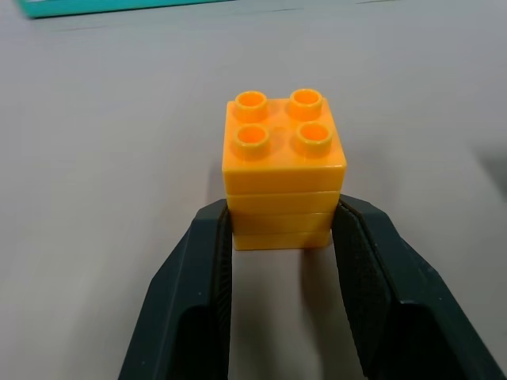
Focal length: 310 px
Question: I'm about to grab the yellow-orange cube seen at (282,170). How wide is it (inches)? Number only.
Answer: 1.2

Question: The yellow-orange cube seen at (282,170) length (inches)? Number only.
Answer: 1.8

